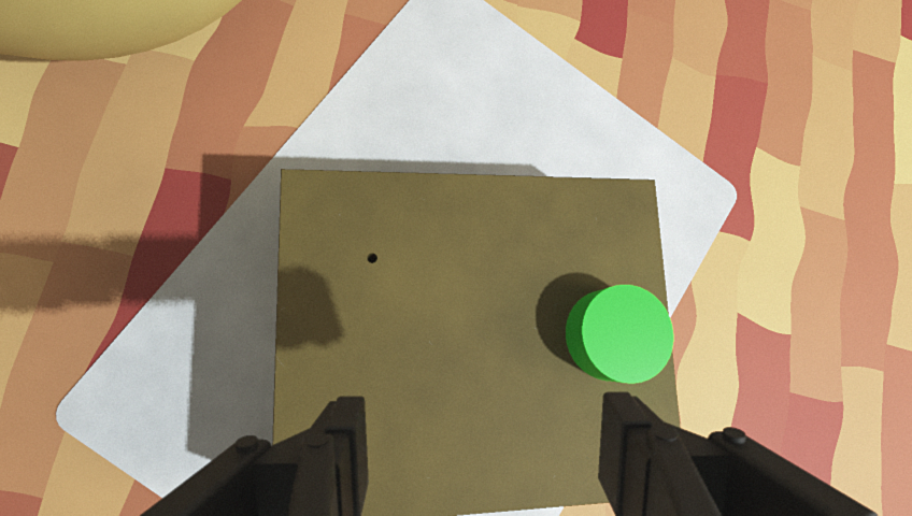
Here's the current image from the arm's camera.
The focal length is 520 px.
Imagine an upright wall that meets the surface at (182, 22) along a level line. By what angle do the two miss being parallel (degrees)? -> 18 deg
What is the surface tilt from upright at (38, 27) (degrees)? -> 8 deg
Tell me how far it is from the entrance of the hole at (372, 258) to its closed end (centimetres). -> 1 centimetre
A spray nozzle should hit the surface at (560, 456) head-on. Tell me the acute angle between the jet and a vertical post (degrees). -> 0 deg
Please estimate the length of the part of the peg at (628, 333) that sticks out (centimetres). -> 2 centimetres
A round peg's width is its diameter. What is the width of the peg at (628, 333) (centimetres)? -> 4 centimetres
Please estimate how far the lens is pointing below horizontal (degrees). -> 76 deg
